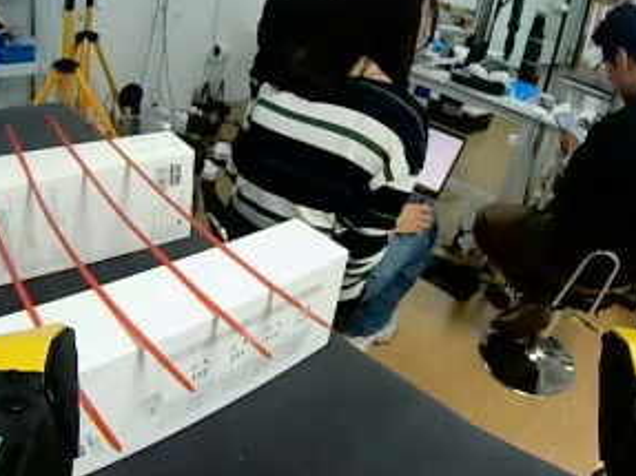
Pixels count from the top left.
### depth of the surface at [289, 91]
0.848 m

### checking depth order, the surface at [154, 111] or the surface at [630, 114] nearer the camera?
the surface at [630, 114]

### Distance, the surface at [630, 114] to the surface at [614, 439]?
1.088 m

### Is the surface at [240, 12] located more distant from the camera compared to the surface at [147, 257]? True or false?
true

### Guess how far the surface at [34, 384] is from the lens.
0.073 m

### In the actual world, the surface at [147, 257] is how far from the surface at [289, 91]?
0.487 m

